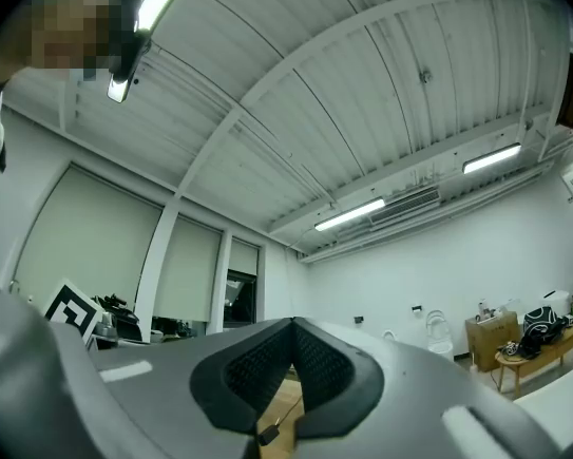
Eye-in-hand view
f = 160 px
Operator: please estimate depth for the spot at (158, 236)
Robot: 1.80m
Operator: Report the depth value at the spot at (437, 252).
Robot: 2.23m
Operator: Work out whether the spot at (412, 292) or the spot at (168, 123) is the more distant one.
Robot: The spot at (412, 292)
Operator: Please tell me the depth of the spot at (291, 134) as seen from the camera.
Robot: 1.63m
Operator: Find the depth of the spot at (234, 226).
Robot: 2.79m
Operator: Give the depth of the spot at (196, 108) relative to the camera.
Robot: 1.29m
